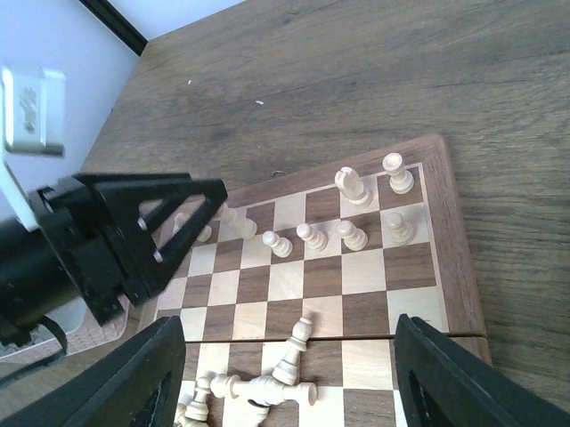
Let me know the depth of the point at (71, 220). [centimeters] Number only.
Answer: 16.4
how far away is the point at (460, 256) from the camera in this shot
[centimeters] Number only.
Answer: 21.2
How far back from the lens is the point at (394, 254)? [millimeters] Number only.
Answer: 233
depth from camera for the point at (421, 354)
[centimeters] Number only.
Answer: 7.7
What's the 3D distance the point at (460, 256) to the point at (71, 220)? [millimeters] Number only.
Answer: 216
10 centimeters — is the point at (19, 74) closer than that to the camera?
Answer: No.
